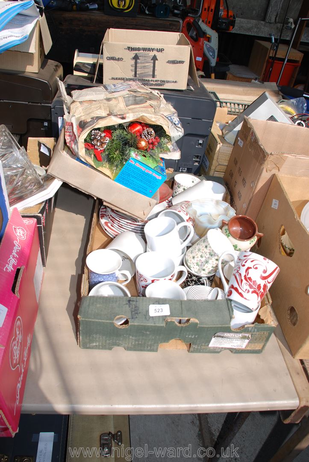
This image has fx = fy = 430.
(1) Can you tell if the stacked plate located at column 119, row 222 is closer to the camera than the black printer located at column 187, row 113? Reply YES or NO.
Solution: YES.
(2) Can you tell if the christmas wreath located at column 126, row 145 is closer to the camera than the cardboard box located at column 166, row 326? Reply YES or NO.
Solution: NO.
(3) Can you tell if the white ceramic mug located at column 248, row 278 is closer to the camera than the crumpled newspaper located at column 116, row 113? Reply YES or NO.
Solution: YES.
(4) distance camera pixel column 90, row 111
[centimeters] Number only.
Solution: 99.4
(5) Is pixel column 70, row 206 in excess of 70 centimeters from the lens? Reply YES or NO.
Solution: YES.
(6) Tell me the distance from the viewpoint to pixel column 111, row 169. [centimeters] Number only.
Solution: 101.5
